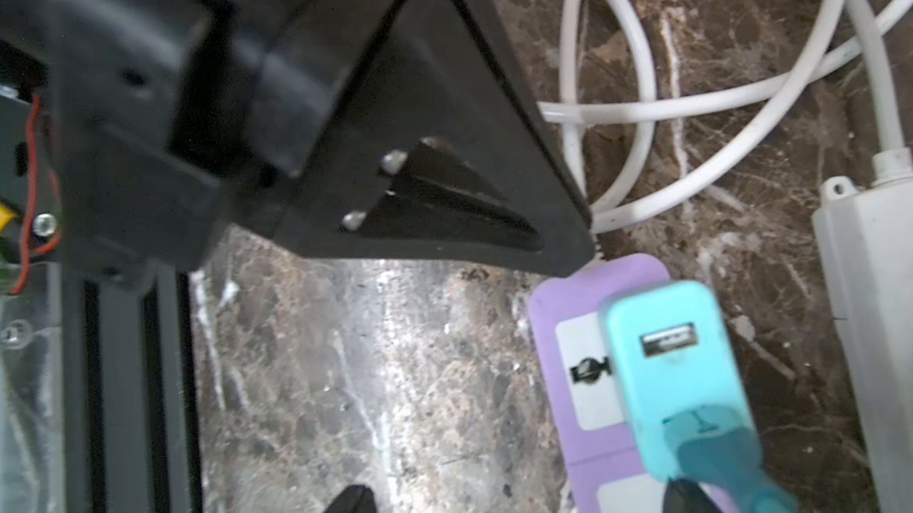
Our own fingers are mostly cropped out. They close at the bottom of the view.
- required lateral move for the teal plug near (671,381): right
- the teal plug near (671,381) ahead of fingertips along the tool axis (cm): 1.6
